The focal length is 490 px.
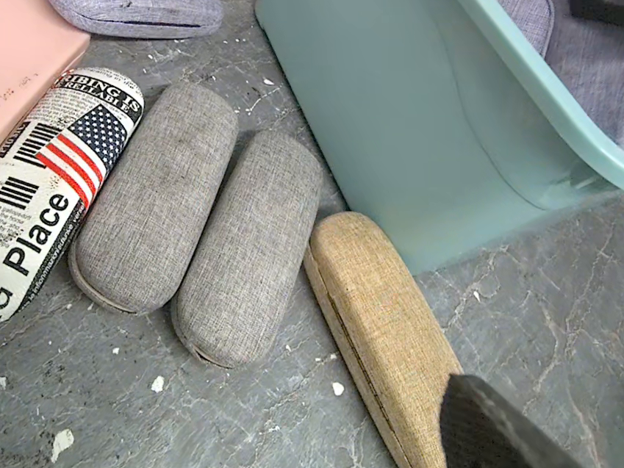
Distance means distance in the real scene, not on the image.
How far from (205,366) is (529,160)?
19.7 centimetres

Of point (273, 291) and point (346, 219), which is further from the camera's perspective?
point (346, 219)

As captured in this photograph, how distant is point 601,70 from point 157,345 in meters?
0.276

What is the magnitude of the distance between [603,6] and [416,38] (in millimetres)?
91

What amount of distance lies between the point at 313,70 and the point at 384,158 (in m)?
0.093

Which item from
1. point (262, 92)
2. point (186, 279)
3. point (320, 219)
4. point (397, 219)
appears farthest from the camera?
point (262, 92)

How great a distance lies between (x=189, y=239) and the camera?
0.272 m

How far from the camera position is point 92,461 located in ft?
0.772

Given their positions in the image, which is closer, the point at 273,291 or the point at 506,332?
the point at 273,291

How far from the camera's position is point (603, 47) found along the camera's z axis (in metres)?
0.286

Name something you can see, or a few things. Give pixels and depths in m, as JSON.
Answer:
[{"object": "lilac case", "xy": [611, 84], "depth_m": 0.287}]

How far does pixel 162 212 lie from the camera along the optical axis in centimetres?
26.4

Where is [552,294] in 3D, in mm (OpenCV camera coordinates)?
(195, 41, 480)

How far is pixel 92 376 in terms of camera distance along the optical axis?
0.814 ft

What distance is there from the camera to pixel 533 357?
0.432 m

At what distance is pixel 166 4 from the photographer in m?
0.319

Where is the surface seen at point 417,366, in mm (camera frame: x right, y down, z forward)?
(56, 68, 317)

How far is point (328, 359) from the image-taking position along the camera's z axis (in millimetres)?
332
